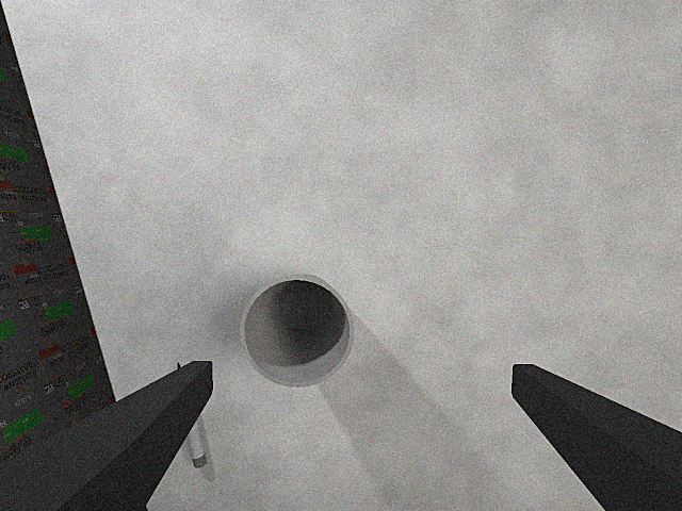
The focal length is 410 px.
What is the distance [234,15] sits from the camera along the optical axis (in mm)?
331

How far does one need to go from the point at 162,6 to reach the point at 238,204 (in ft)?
0.548

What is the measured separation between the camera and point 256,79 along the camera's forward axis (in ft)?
1.102

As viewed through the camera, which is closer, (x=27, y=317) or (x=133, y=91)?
(x=133, y=91)

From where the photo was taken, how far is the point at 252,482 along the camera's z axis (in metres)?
0.367

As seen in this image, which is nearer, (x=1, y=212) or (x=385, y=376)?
(x=385, y=376)

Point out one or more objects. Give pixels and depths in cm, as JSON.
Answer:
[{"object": "cup", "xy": [296, 330], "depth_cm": 34.9}]

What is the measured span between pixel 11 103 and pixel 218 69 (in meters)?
0.710

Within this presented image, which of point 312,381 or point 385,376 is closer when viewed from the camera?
point 312,381

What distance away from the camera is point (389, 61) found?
0.337m

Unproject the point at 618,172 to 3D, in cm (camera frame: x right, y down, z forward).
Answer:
(23.6, -7.0, 35.0)

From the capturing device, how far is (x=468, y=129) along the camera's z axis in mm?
344

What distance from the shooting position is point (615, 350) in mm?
364

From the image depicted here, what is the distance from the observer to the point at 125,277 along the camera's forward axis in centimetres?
34.8

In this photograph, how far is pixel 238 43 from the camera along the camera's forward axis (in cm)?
33.3

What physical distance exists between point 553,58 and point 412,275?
0.213 meters

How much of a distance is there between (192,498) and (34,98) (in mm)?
364

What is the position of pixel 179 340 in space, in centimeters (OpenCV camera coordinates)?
(-13.9, 7.3, 35.4)
